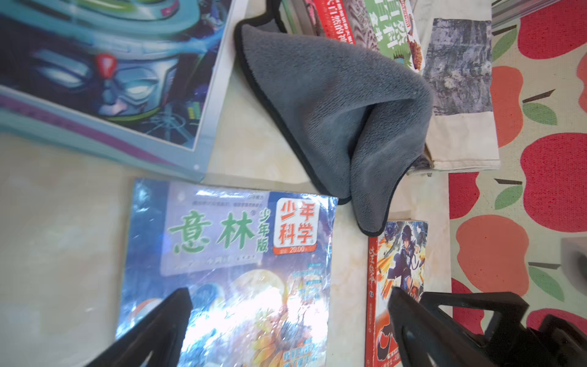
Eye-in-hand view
Estimate the camera's range to the sunflower magazine at 228,253. Answer in a sentence.

Its depth is about 0.177 metres.

Is the sunflower magazine at 228,253 within 0.04 metres of the gripper's line of approach? (yes/no)

No

